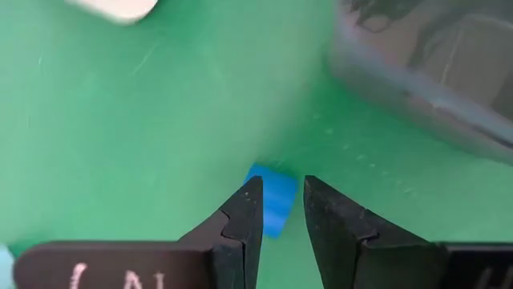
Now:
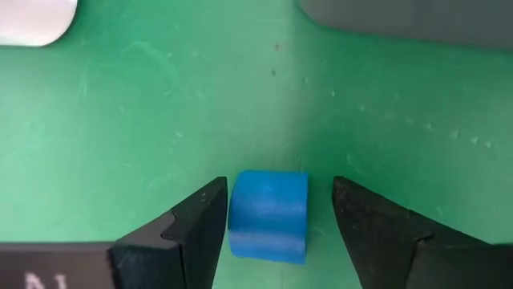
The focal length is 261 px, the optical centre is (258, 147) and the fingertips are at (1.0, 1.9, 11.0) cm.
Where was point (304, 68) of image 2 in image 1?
[316, 108]
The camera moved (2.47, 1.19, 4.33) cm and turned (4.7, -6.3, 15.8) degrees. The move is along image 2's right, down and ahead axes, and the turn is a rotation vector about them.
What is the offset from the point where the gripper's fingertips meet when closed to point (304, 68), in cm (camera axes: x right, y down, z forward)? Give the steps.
Same point in image 1: (316, 108)
Lens distortion: small
Without the rotation = (316, 108) rotated by (-4.7, 6.3, -15.8) degrees = (336, 110)
Parallax in y = 110 − 68 = 42 px
Pixels from centre = 110 − 147 = -37 px
Depth = (focal length × move down − pixels from centre × move ahead) ÷ parallax = (261 × 1.19 − (-37) × 4.33) ÷ 42 = (310.59 − (-160.21)) ÷ 42 = 470.8 ÷ 42 = 11.2 cm
Right of the camera = (x − centre x) × depth ÷ focal length = (304 − 258) × 11.2 ÷ 261 = 2.0 cm
Down from the camera = (y − centre y) × depth ÷ focal length = (68 − 147) × 11.2 ÷ 261 = -3.4 cm
Offset = (right, down, depth) − fingertips = (2.0, -3.4, 11.2) − (1.0, 1.9, 11.0) = (1.0, -5.3, 0.2) cm
Is that point where the fingertips would close? no
